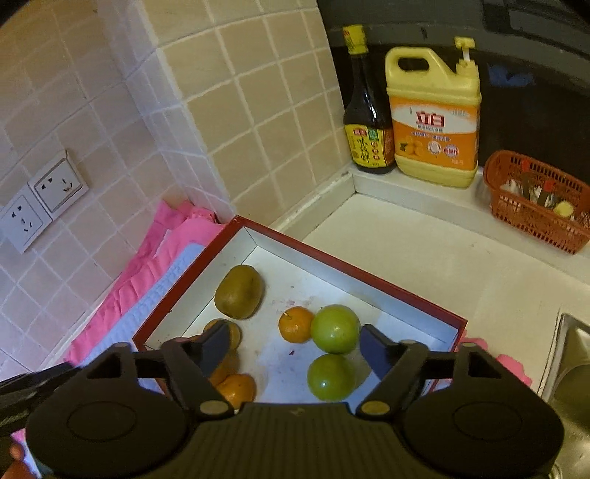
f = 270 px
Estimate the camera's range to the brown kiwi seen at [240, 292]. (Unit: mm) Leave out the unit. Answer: 314
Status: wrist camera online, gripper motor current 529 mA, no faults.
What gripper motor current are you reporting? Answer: 529 mA
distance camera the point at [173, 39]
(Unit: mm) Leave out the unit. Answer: 206
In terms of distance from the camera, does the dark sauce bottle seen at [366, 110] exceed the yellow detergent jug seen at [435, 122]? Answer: Yes
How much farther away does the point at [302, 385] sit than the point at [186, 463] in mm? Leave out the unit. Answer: 232
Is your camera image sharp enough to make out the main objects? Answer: Yes, it's reasonably sharp.
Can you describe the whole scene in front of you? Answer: I see a kitchen counter with a white-lined, red-rimmed box holding green, orange and brown round produce, with my black gripper in front of it. Behind it are a dark bottle, a yellow pump jug and a brown woven-style basket on a ledge. There are beige tiles and wall sockets on the left, and part of a metal sink on the right.
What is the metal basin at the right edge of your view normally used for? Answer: It looks like a sink, which is normally used for washing things such as dishes or food.
